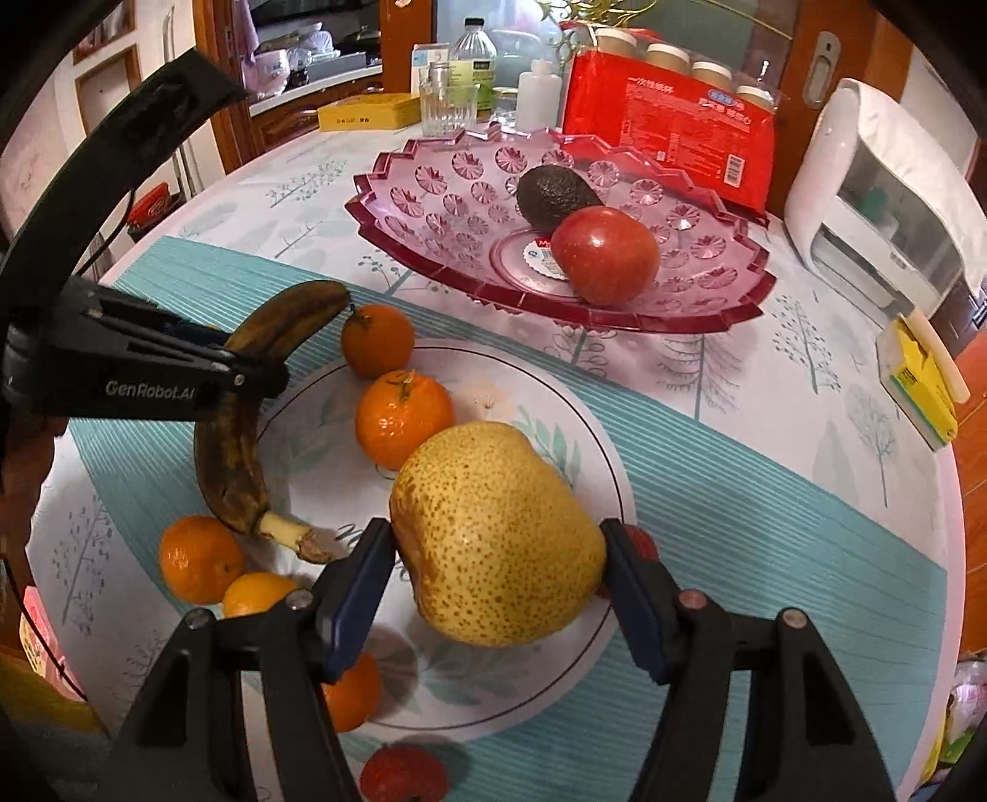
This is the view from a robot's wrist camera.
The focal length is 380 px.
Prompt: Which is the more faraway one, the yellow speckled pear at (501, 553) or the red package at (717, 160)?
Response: The red package is the more distant one.

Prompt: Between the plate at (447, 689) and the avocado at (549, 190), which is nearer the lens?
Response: It's the plate.

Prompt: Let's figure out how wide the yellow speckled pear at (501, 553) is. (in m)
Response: Best guess: 0.051 meters.

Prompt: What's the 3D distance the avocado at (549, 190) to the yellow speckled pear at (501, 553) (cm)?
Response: Somewhere around 25.0 centimeters.

